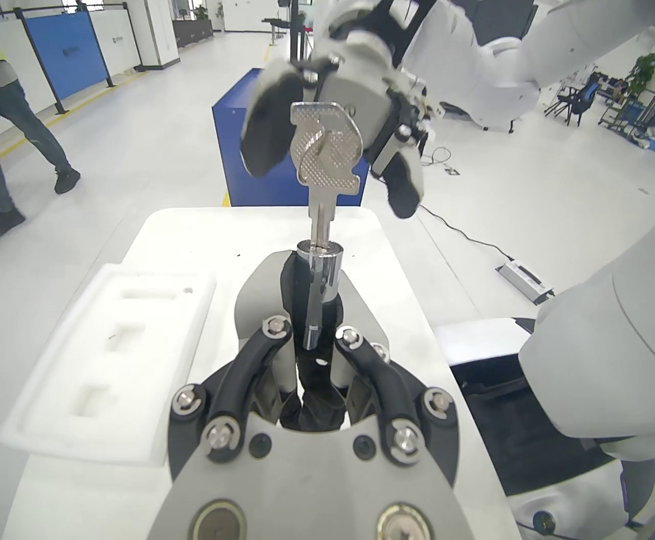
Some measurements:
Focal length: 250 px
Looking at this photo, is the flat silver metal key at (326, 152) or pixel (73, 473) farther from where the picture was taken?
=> pixel (73, 473)
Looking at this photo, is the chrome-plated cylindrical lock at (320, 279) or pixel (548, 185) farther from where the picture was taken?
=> pixel (548, 185)
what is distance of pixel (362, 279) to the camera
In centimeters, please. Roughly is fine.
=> 51cm
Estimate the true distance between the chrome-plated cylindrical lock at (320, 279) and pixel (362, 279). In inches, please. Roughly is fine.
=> 17in
